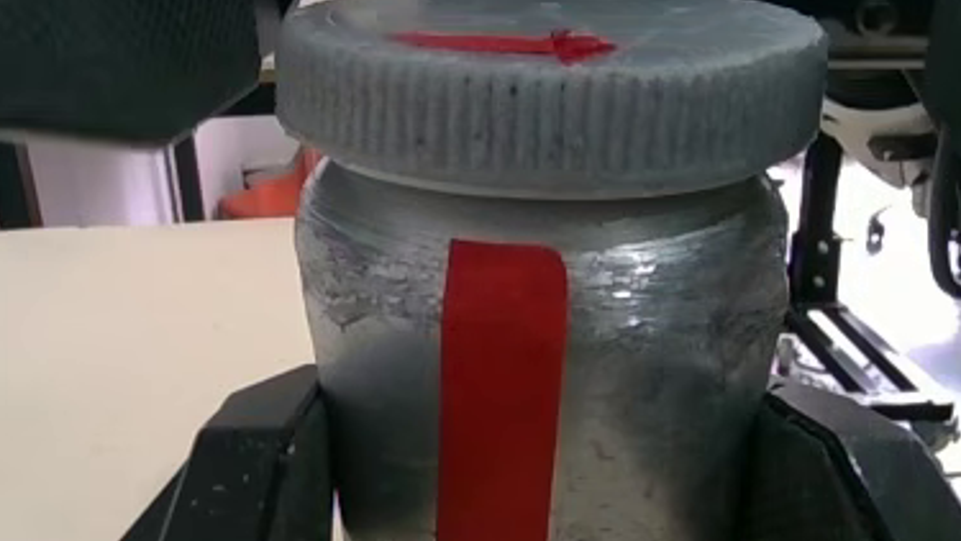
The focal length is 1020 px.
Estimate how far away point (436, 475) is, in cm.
8.2
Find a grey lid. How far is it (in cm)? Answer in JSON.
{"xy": [706, 91], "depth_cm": 7.0}
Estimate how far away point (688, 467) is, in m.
0.082
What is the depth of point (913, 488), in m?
0.073
